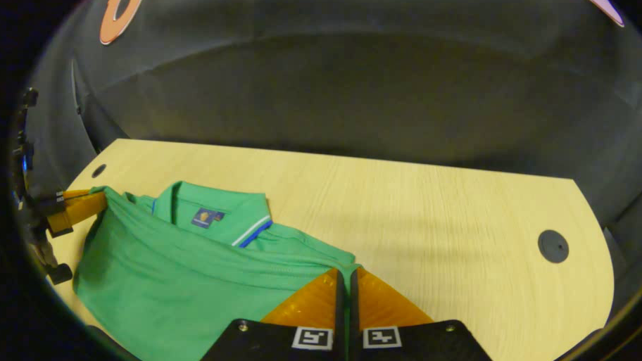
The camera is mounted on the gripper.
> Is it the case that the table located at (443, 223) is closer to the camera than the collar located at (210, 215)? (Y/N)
Y.
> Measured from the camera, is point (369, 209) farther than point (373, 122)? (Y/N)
N.
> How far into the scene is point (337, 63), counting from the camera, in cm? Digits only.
23
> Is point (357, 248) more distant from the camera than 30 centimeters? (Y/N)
N.
